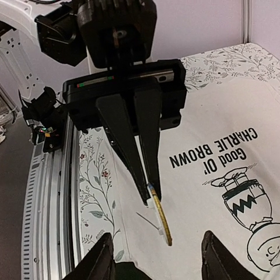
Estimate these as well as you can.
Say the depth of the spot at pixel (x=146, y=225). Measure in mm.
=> 340 millimeters
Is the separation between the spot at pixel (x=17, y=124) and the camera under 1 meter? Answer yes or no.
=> yes
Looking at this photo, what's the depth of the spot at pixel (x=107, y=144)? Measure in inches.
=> 19.4 inches
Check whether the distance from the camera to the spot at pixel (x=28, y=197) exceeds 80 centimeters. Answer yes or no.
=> no
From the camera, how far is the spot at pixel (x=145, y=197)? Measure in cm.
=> 13.0 centimeters
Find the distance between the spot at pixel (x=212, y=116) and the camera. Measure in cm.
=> 45.9 centimeters
